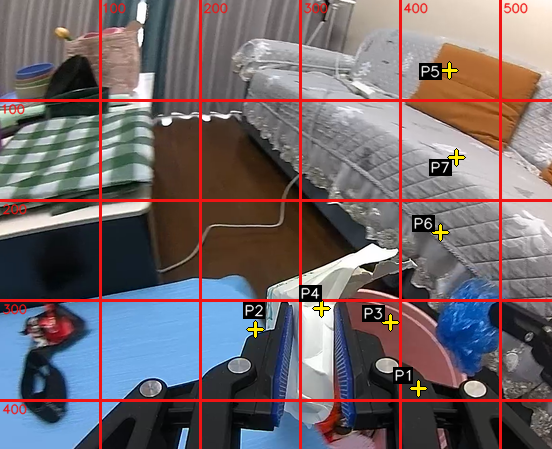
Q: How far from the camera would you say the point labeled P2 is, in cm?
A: 27.5
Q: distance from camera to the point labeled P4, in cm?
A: 12.2
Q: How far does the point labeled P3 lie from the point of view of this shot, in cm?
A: 38.1
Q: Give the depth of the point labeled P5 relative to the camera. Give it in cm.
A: 94.5
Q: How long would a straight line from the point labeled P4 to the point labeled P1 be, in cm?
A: 6.7
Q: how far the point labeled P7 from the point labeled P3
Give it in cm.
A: 41.9
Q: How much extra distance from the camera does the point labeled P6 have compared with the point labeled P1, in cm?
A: 46.4
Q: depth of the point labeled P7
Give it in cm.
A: 55.1
